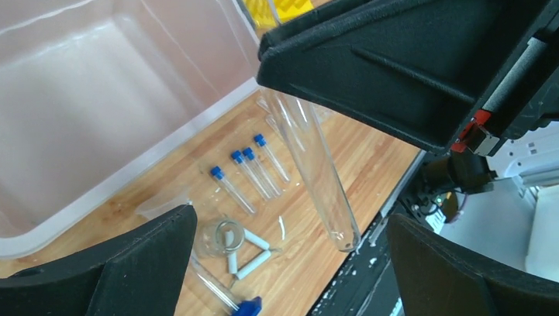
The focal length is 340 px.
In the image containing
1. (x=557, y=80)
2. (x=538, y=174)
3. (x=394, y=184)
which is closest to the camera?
(x=557, y=80)

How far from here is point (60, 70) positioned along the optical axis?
1.278 feet

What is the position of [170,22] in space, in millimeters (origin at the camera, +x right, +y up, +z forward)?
(-130, 160, 407)

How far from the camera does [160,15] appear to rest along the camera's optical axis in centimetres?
40.8

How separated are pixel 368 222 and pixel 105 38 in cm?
46.4

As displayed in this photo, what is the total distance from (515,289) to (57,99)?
0.44 metres

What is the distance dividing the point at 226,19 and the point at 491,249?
709mm

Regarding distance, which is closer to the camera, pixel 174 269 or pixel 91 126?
pixel 174 269

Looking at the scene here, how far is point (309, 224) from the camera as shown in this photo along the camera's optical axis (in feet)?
1.64

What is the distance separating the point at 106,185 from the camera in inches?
9.91

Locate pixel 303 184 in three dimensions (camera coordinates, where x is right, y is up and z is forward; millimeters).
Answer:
(37, -41, 511)

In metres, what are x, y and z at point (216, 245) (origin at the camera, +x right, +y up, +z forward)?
(-0.078, -0.108, 0.414)

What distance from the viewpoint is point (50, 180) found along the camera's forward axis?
357mm

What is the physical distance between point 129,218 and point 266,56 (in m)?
0.33

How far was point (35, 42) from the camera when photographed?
37.4 cm

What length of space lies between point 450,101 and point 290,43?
66 mm

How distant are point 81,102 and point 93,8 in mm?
110

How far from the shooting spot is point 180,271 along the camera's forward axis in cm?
13.0

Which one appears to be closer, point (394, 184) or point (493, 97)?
point (493, 97)

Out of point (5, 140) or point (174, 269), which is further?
point (5, 140)

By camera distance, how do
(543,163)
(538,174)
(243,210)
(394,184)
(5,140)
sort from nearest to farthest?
1. (5,140)
2. (243,210)
3. (394,184)
4. (543,163)
5. (538,174)

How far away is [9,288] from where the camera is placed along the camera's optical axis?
0.05m

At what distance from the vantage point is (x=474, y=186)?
1.784 feet
